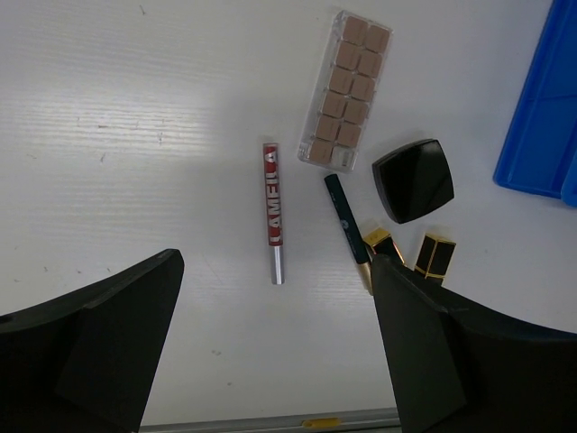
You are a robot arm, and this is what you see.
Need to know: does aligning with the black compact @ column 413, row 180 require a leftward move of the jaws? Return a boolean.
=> false
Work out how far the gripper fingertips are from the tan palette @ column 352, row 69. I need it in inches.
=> about 8.7in
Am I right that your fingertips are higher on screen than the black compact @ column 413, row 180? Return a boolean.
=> false
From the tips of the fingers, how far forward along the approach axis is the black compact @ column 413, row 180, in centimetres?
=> about 15.6cm
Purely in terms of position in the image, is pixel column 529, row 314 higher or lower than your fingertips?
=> lower
